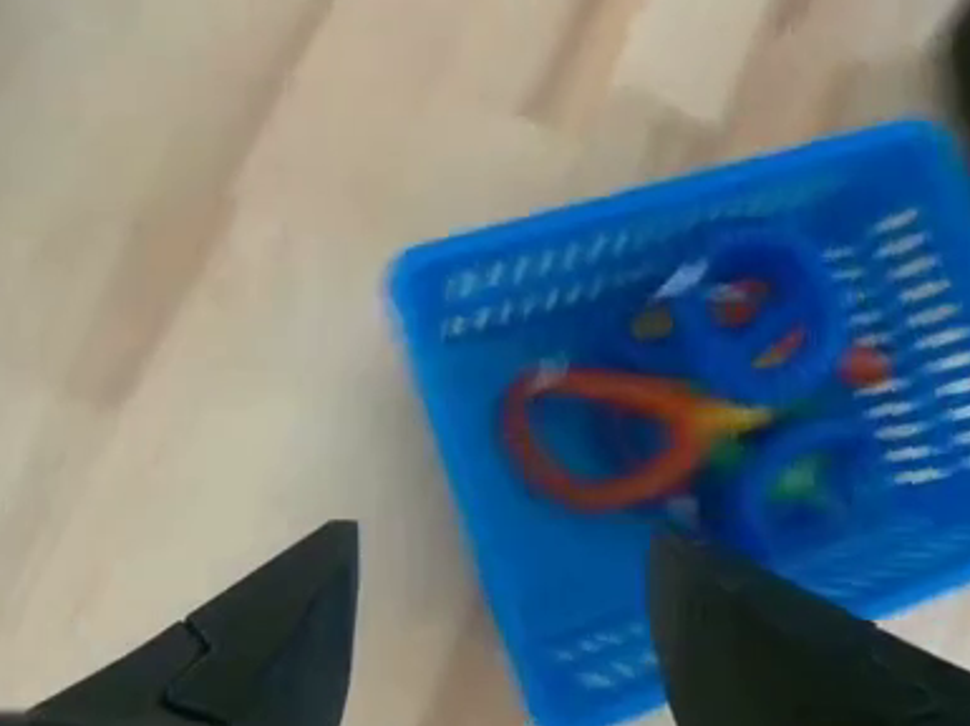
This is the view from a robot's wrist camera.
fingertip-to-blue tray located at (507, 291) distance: 0.12 m
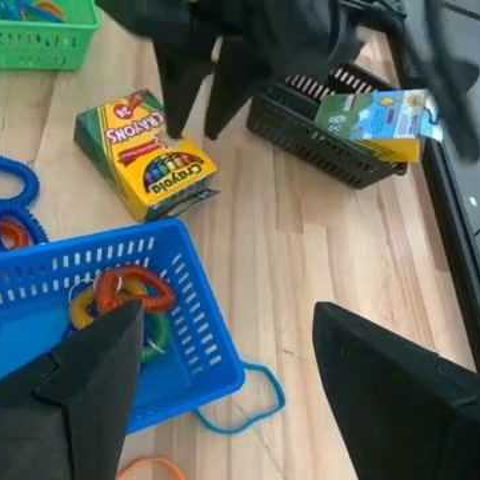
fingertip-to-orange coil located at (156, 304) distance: 0.17 m
